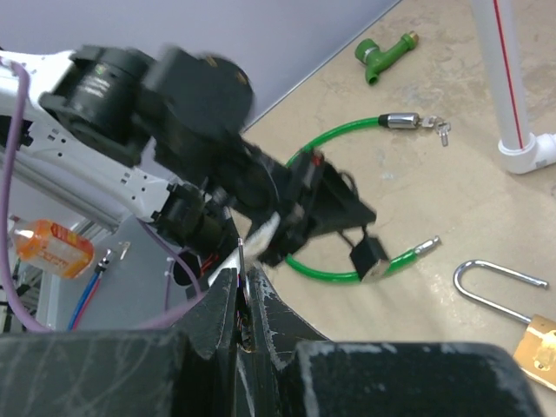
<question>Compared with pixel (281, 49), is pixel (414, 164) farther from the camera?</question>
<answer>Nope</answer>
<question>I'd like to know the distance between pixel (537, 393) and pixel (341, 44). Report lengths in mm. Leave out the unit.</question>
<answer>710</answer>
<question>What's the range from the camera to pixel (537, 393)? Report lengths in mm. Leave out the unit.</question>
<answer>346</answer>
<question>Say which is more distant from the camera: pixel (130, 221) or pixel (186, 305).</question>
<answer>pixel (130, 221)</answer>
<question>Work out how far pixel (204, 41) is from the camera's viewpoint. Report lengths in mm. Leave out the unit.</question>
<answer>723</answer>
<question>What's the depth of pixel (341, 44) in this frame? Report lengths in mm. Leave out the unit.</question>
<answer>825</answer>
